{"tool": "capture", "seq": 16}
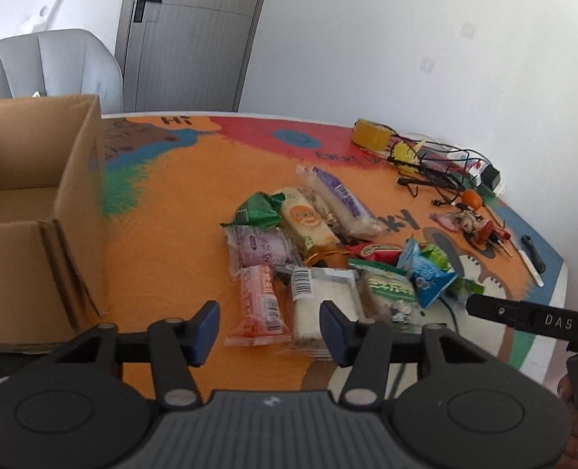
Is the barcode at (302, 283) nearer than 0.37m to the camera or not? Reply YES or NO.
YES
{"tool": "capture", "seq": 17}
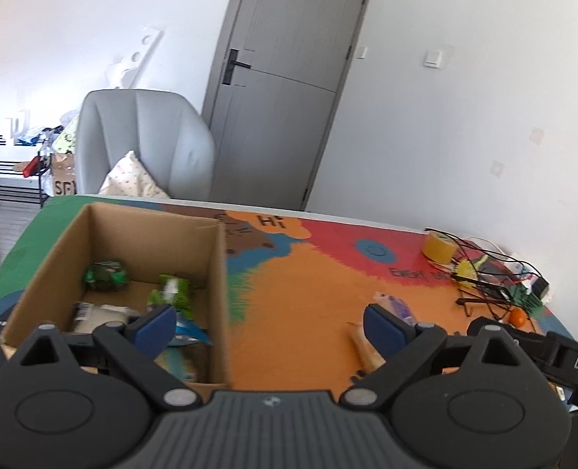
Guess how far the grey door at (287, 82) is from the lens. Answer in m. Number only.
1.831
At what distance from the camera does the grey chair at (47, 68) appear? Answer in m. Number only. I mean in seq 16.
0.578
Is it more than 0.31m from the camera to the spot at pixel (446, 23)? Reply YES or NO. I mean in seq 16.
YES
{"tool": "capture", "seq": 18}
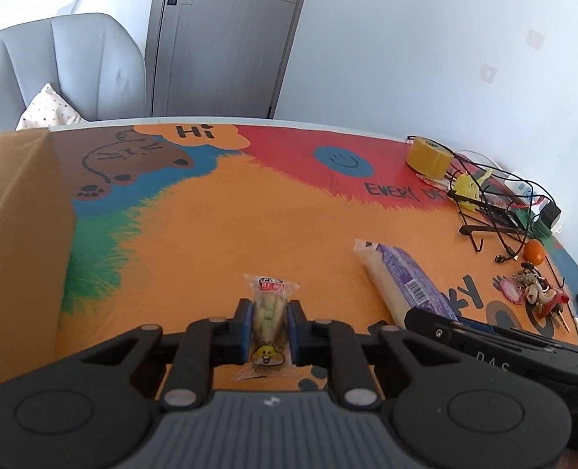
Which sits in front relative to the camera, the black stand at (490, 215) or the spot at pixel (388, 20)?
black stand at (490, 215)
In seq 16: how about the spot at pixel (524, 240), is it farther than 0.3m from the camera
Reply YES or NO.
YES
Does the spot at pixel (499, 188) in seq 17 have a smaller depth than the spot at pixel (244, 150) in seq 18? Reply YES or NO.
NO
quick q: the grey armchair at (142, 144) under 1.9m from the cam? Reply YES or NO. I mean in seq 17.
YES
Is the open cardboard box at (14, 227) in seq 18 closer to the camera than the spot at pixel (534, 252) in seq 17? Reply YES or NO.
YES
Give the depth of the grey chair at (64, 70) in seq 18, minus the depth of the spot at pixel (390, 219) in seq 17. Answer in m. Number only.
-0.873
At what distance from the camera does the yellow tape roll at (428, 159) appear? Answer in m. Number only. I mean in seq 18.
0.491
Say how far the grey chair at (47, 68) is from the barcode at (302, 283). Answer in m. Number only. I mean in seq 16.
0.931
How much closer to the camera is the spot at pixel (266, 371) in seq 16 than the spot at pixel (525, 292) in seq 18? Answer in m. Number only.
0.136
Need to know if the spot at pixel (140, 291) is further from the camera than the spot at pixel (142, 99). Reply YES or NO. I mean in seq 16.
NO
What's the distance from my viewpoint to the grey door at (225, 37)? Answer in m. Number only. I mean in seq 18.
1.519
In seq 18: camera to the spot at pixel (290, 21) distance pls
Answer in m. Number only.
1.583
